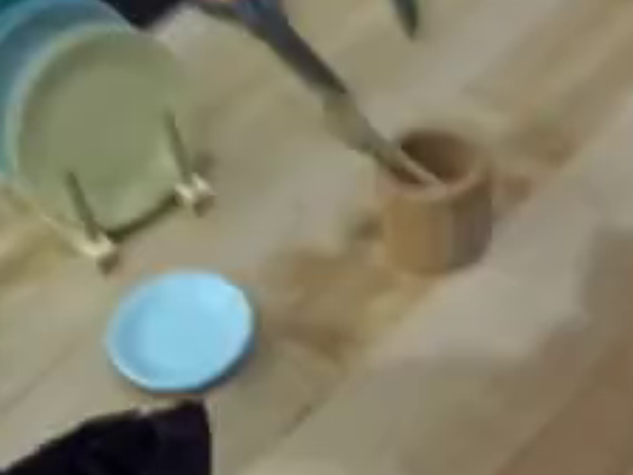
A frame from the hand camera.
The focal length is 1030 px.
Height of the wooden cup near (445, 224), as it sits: 56 mm
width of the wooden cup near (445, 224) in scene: 57 mm
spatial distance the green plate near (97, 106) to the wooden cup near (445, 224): 200 mm
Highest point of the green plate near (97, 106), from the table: 112 mm
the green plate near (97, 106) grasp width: 112 mm
